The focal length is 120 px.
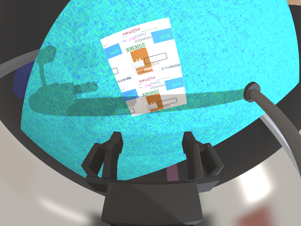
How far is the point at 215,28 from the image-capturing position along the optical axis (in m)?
0.27

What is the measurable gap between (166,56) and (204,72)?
0.438ft

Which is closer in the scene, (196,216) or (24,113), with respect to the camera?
(196,216)

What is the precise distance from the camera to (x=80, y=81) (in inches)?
14.86

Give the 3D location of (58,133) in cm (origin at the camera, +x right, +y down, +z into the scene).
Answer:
(-51.4, 11.3, 54.0)

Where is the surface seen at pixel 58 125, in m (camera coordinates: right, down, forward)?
(-0.478, 0.062, 0.504)

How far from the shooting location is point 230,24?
0.838 feet

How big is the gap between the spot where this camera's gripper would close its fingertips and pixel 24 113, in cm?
83.5

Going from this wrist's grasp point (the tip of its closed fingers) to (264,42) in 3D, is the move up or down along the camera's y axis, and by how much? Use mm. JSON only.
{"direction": "up", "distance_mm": 298}

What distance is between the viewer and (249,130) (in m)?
1.72

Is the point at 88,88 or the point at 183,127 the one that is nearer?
the point at 88,88

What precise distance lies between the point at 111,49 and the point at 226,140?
223.3 centimetres

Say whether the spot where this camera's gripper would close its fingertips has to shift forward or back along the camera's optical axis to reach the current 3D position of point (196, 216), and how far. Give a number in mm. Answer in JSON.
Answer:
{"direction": "back", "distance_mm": 91}

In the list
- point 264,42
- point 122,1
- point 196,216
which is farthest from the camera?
point 264,42

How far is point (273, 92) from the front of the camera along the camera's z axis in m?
0.38

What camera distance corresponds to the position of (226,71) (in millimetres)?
351

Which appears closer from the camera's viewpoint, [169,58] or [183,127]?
[169,58]

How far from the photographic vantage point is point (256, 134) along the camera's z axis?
1.80 m

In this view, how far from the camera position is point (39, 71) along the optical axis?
0.34m

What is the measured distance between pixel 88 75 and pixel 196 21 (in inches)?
15.13

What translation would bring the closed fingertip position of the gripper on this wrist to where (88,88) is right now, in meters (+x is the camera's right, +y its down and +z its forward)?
(-0.228, -0.118, 0.253)

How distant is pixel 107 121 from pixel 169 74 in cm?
30.9

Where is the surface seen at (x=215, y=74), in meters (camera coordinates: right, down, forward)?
(0.222, -0.132, 0.361)

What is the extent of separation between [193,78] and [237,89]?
0.653 feet

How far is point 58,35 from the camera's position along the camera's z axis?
0.891ft

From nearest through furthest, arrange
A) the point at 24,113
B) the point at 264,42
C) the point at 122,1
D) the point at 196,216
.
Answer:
the point at 196,216 → the point at 122,1 → the point at 264,42 → the point at 24,113

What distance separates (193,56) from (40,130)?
890mm
